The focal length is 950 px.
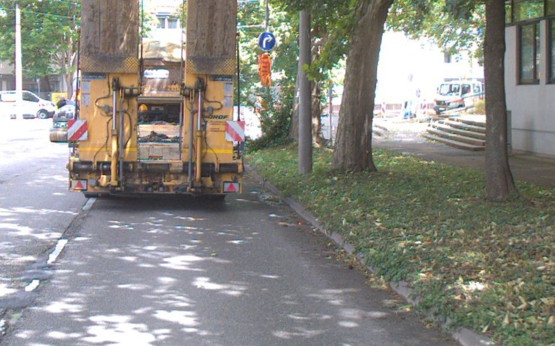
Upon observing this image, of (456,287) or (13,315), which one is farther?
(456,287)

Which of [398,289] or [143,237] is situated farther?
[143,237]

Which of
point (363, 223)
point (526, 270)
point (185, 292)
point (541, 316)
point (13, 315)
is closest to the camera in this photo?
point (541, 316)

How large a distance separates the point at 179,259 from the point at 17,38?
51194 millimetres

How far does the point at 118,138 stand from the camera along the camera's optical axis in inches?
516

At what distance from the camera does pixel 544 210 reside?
37.3 ft

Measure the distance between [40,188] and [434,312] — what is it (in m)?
11.2

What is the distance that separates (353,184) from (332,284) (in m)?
6.85

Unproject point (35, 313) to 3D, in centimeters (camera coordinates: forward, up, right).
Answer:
(689, -99, -176)

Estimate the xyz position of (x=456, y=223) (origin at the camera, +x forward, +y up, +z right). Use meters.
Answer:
(10.38, -0.50, 1.88)

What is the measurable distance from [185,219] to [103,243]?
2.48 meters

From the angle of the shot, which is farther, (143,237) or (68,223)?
(68,223)

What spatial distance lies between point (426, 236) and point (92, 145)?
18.0 ft

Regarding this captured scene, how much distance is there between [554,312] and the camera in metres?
6.45

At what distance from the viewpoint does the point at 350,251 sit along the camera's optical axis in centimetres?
1043

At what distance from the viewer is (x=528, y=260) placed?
7.72m

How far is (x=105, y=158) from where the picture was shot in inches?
522

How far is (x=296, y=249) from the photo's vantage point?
1054cm

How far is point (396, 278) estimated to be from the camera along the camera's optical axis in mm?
8376

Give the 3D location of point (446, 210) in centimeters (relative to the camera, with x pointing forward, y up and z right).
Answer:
(1135, -41, 194)

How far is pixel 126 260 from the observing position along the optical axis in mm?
9485

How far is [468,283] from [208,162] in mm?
6559

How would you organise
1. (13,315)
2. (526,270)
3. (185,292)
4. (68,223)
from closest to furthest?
(13,315)
(526,270)
(185,292)
(68,223)
